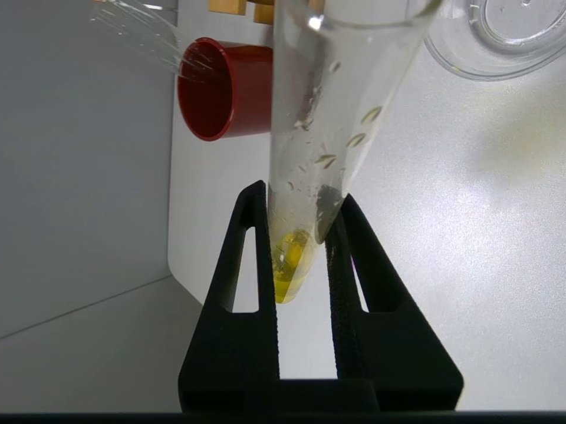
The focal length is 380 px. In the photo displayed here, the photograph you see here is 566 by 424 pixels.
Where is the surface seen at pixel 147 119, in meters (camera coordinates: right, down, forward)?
(-0.179, -0.122, 0.491)

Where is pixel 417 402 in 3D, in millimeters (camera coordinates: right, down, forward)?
(23, 33, 68)

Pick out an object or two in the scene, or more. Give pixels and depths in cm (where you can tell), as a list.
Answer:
- dish (515,36): 23.4 cm
- tube (320,106)
- little yellow liquid (288,265)

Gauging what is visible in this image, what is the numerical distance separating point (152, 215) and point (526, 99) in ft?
1.59

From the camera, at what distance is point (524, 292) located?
0.26m

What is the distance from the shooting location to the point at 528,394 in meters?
0.27

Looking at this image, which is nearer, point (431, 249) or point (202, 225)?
point (431, 249)

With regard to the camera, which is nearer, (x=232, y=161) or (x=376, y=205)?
(x=376, y=205)

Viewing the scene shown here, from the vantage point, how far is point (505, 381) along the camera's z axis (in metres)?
0.28

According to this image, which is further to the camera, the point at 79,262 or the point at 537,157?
the point at 79,262

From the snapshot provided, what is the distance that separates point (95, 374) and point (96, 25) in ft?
1.78

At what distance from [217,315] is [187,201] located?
477 millimetres

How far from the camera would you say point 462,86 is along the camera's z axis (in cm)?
26.0

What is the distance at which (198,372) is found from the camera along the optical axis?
0.226ft

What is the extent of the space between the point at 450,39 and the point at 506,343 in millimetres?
215

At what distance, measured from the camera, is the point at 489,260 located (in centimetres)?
27.4

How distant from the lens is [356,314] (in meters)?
0.08

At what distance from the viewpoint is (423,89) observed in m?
0.28
